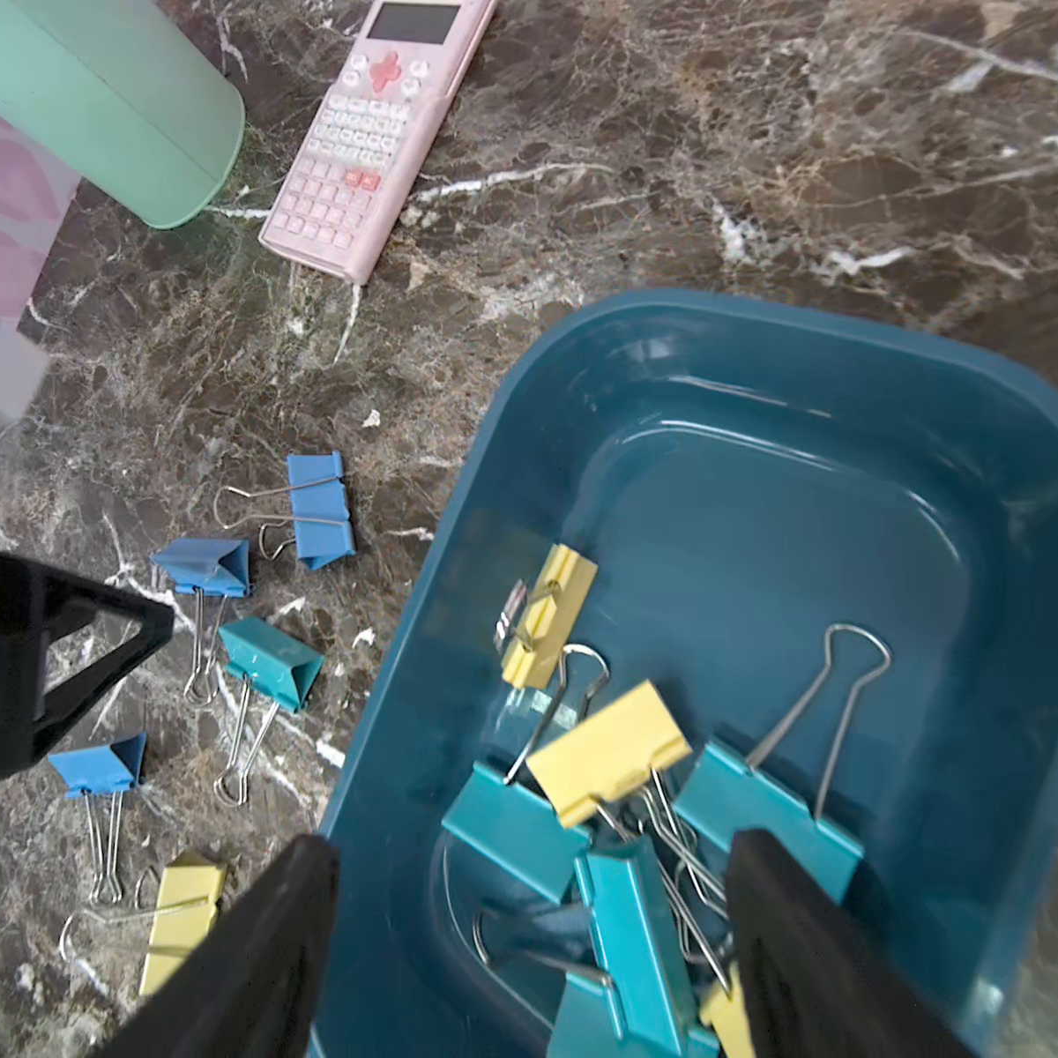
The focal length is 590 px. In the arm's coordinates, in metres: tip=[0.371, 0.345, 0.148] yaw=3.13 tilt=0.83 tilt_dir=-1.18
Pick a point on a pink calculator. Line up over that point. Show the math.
Pink calculator: pixel (379, 126)
Where the gripper would land: (667, 789)
Gap right in the image: about -0.129 m
Gap up in the image: about 0.302 m
Image right, in the arm's axes = (cos(yaw), sin(yaw)) = (cos(3.13), sin(3.13)) = (-1.000, 0.012)
Image up, in the arm's axes = (-sin(yaw), cos(yaw)) = (-0.012, -1.000)
Move = gap right * image right + gap up * image up = -0.129 * (-1.000, 0.012) + 0.302 * (-0.012, -1.000) = (0.125, -0.304) m
Goal = tip + move = (0.371, 0.345) + (0.125, -0.304) = (0.496, 0.041) m
Distance to move = sqrt(0.125^2 + (-0.304)^2) = 0.329 m
Lined up before moving (within 0.02 m)? 0.329 >= 0.02, so no
